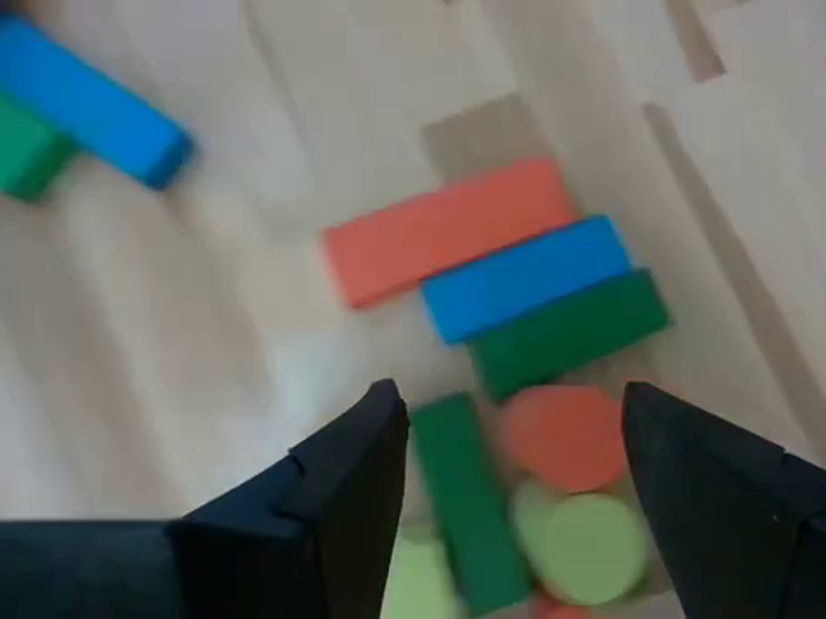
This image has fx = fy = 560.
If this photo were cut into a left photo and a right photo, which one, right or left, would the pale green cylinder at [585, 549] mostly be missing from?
left
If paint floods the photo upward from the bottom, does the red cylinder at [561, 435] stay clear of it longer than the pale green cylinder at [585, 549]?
yes
